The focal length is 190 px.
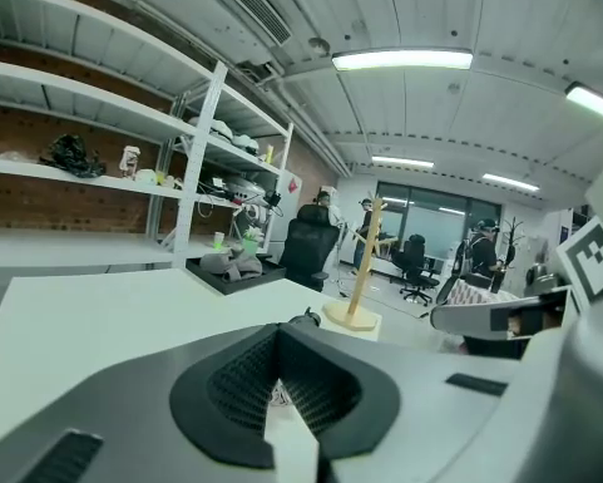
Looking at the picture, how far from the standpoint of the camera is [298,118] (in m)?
2.593

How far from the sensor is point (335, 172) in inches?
206.31

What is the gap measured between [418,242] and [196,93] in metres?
4.418

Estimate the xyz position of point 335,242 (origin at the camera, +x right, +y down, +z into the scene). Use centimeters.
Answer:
(30.8, 1.2, 173.0)

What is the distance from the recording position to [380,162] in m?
4.596

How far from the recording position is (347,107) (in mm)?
2606

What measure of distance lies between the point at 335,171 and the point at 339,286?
3.335 m

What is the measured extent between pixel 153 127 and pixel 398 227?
538.2 cm

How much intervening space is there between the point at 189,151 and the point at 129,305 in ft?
3.772

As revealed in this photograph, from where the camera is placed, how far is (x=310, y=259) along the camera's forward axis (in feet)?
5.592

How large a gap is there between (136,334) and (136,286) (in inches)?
7.46

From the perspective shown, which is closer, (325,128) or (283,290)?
(283,290)

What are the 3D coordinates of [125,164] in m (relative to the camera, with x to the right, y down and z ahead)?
(-0.938, -0.412, 0.719)

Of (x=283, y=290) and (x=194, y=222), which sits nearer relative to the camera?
(x=283, y=290)

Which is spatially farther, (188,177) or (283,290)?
(188,177)

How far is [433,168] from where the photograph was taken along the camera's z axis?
4068 mm

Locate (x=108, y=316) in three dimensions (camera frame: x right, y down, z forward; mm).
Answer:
(-350, 148, 234)

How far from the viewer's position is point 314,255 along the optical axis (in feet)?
5.573

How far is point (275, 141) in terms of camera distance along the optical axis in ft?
8.784

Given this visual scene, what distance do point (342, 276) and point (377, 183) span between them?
2.890 m

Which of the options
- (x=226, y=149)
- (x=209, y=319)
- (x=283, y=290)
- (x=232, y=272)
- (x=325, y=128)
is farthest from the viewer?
(x=325, y=128)

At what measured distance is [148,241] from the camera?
1.195 metres

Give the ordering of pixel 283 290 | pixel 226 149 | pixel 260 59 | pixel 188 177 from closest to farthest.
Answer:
pixel 283 290
pixel 188 177
pixel 226 149
pixel 260 59
